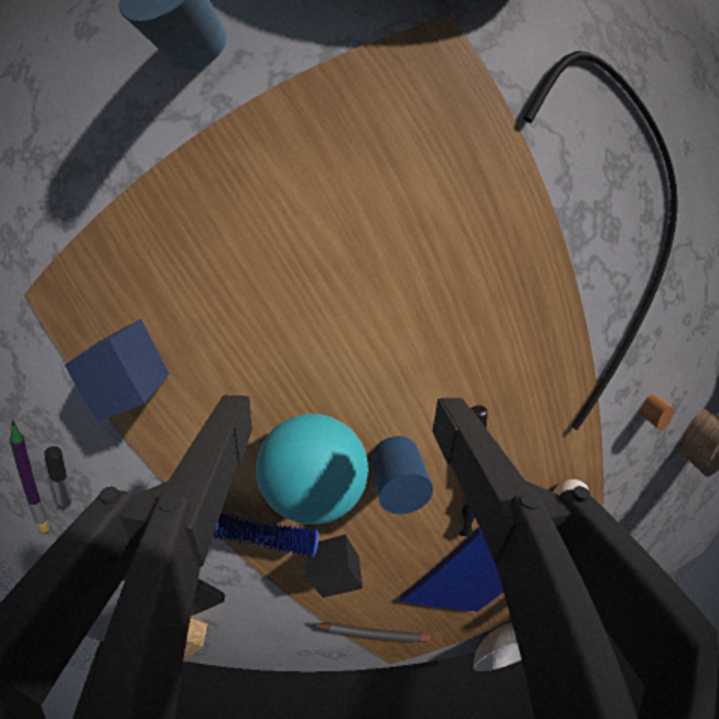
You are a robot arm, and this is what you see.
Required end-effector translation to the cylinder at 179,29? I need it in cm.
=> 6.3 to the left / 14.8 up / 2.4 forward
How far left or right should I steer the arm to line up with the battery? I need it in cm.
=> 20.1 to the left
Tell me the sideways offset of the ball relative to the end effector. I need it in cm.
=> 1.2 to the left
